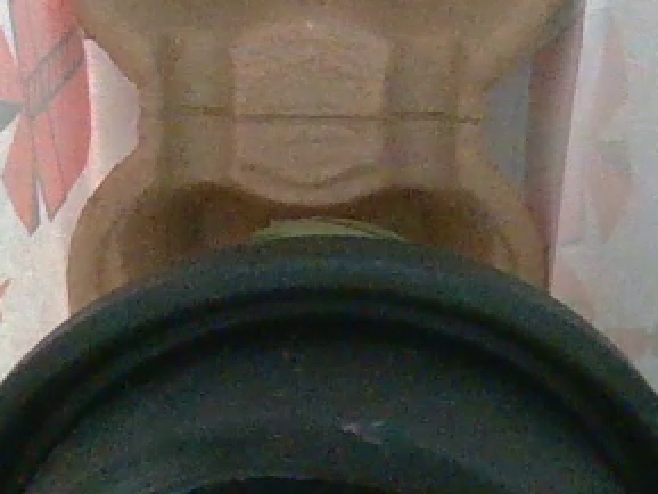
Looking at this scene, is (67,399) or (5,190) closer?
(67,399)

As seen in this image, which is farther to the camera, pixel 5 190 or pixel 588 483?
pixel 5 190

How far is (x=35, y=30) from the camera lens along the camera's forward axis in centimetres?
18.1

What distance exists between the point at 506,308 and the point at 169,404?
3.2 cm

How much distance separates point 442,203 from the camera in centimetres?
19.6

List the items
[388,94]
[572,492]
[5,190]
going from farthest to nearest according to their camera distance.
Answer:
1. [388,94]
2. [5,190]
3. [572,492]

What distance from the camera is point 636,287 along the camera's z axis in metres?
0.152

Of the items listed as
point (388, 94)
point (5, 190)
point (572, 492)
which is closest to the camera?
point (572, 492)

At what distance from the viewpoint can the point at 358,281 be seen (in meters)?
0.082

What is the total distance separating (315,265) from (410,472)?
2.2 cm

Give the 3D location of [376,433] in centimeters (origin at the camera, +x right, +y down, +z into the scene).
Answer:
(0.4, 1.4, 6.7)

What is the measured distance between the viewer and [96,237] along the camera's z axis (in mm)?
200

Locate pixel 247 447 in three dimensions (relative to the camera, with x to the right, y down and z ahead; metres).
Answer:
(-0.006, 0.016, 0.068)

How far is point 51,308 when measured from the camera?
0.622 feet

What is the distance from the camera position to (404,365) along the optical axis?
79mm

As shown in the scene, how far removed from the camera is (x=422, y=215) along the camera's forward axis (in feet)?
0.653

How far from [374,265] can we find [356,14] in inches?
5.20

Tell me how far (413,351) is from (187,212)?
0.435 feet

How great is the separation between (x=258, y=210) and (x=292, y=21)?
4.1 centimetres

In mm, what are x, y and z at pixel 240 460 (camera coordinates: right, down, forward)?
(-7, 17, 68)

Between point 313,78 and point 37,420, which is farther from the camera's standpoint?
point 313,78

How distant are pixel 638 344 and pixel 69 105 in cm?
13.1

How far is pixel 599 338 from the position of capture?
3.42 inches
